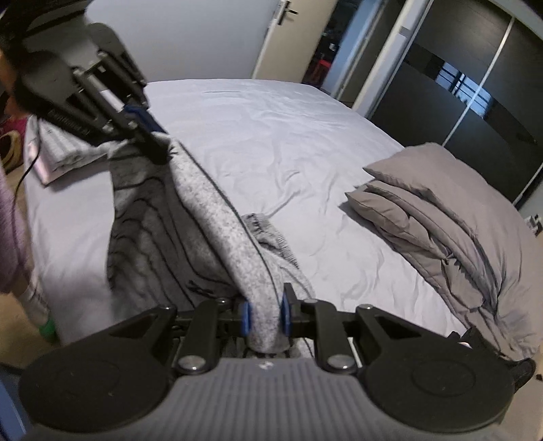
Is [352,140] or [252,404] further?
[352,140]

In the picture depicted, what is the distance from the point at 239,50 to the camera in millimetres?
1759

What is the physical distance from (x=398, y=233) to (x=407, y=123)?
2.001 meters

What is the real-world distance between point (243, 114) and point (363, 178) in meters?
0.487

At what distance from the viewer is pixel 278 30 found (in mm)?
1741

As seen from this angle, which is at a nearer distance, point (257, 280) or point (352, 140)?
point (257, 280)

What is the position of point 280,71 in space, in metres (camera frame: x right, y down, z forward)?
(0.126, -1.575, 2.202)

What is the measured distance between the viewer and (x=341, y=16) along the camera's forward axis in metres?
2.708

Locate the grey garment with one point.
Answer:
(217, 210)

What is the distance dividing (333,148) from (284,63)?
1828 mm

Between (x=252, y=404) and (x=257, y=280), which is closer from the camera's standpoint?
(x=252, y=404)

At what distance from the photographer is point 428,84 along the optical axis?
1.695 metres

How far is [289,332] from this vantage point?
92 millimetres

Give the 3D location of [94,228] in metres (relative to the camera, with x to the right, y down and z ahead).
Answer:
(-0.313, 0.001, 0.382)

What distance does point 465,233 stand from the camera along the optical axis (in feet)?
1.764

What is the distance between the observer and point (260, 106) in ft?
3.186

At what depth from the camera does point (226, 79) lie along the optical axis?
111.4 cm

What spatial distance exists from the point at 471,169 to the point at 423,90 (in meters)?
1.358
